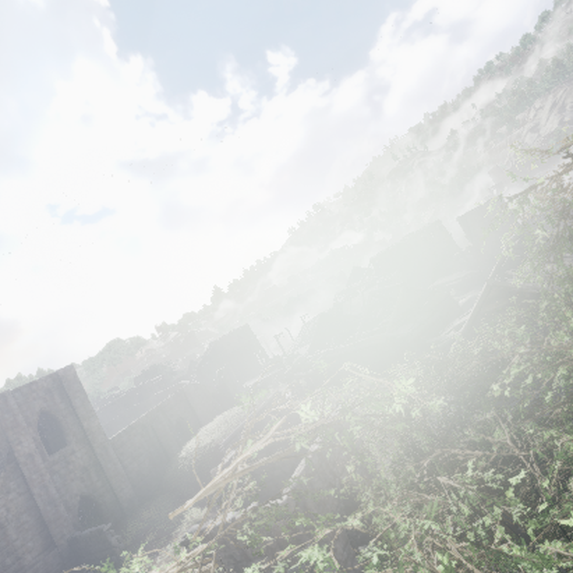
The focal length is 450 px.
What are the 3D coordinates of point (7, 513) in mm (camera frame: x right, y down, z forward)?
(-15659, 12614, 25596)

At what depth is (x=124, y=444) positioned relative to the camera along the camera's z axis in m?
33.4

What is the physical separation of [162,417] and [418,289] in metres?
25.1

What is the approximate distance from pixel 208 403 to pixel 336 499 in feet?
94.2

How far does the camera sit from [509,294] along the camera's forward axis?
25.1 metres

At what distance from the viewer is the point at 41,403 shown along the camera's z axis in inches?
1166

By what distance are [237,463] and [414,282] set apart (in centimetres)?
7210

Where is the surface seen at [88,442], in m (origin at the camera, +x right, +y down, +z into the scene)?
(-13.61, 10.57, 31.07)

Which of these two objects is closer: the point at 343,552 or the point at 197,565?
the point at 197,565

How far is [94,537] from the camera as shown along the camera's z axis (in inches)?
1027

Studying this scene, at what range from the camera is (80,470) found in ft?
98.0

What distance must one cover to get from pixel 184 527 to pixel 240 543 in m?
15.4

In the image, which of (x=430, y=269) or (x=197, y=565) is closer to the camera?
(x=197, y=565)

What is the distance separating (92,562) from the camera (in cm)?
2657

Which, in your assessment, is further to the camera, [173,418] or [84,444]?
[173,418]

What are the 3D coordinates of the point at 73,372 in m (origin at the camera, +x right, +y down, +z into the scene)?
(-15.36, 6.11, 32.08)

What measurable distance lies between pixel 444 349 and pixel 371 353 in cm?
940

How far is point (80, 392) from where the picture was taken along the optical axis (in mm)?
31885

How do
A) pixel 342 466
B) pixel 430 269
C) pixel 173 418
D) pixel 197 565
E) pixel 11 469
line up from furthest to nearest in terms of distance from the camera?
pixel 430 269 → pixel 173 418 → pixel 11 469 → pixel 342 466 → pixel 197 565

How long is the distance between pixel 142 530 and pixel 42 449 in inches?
316

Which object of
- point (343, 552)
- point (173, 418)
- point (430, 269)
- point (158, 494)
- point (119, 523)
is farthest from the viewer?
point (430, 269)

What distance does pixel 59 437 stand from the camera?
33.0 m

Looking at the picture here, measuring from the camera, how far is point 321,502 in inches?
559
